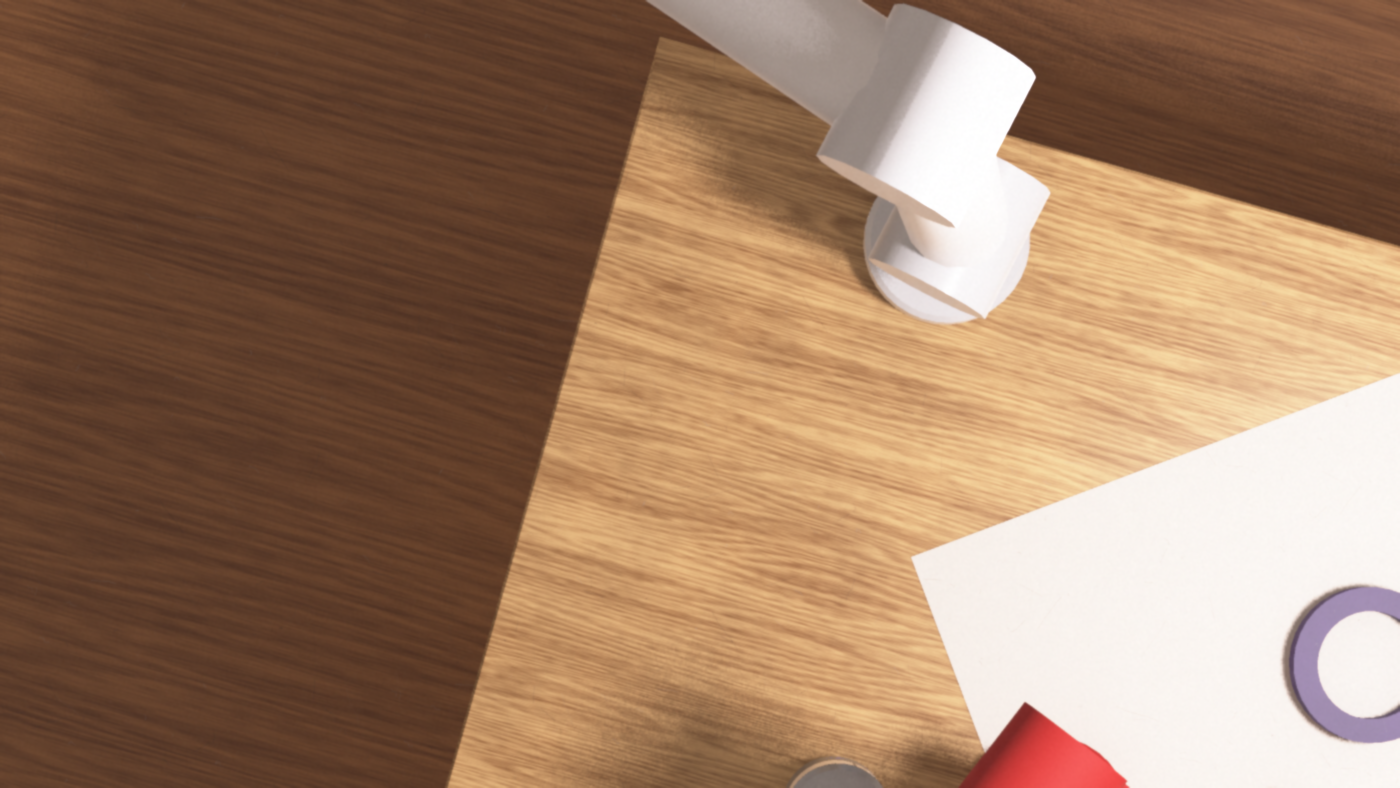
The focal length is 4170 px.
Report the depth difference of point (x=1389, y=595) with respect to point (x=917, y=12). Report lengths in m.
0.62

Okay, point (x=692, y=50) versus point (x=1040, y=133): which one's closer to the camera?
point (x=692, y=50)

Can you tell me whether point (x=1011, y=40) or point (x=803, y=461) is closer to the camera?
point (x=803, y=461)

